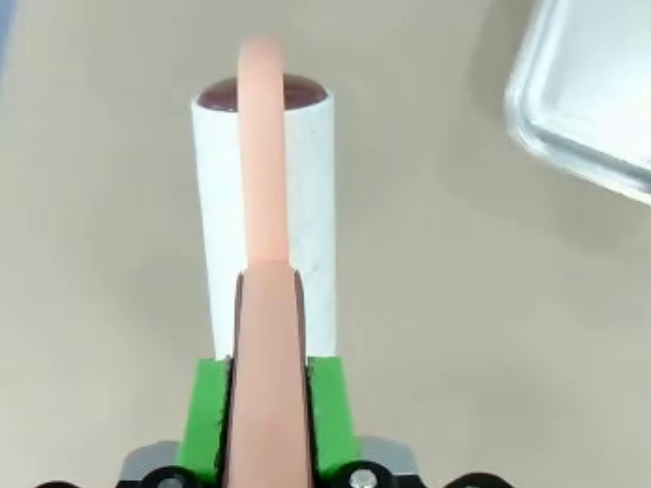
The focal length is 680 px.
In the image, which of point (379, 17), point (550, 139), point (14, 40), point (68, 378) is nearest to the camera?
point (550, 139)

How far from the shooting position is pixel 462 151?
15.91 inches

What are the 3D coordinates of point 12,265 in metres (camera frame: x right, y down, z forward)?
(-0.247, 0.019, 0.501)

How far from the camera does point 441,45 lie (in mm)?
391

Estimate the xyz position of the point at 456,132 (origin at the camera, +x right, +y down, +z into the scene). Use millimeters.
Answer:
(80, -67, 402)

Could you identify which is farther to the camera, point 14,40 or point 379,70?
point 14,40

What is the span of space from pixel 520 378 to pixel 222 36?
0.294m

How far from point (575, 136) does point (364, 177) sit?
5.18 inches

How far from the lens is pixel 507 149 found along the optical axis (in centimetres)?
39.7

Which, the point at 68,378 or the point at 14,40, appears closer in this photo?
the point at 14,40

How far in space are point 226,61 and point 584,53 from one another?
0.223 metres

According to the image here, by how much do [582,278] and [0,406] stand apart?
482 millimetres

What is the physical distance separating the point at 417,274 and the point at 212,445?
12.61 inches

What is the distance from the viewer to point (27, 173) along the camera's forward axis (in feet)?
1.566

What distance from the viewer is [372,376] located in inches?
17.89

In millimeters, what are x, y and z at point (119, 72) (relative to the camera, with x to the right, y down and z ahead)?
(-140, -118, 441)

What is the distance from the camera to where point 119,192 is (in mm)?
463

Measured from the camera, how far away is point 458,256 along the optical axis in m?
0.421

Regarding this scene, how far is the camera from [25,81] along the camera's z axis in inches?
18.09

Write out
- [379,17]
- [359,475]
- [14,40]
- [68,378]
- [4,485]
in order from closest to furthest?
[359,475] < [379,17] < [14,40] < [68,378] < [4,485]

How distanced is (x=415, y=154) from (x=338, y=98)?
0.058 metres

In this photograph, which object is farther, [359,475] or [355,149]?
[355,149]

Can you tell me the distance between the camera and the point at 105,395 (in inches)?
20.09
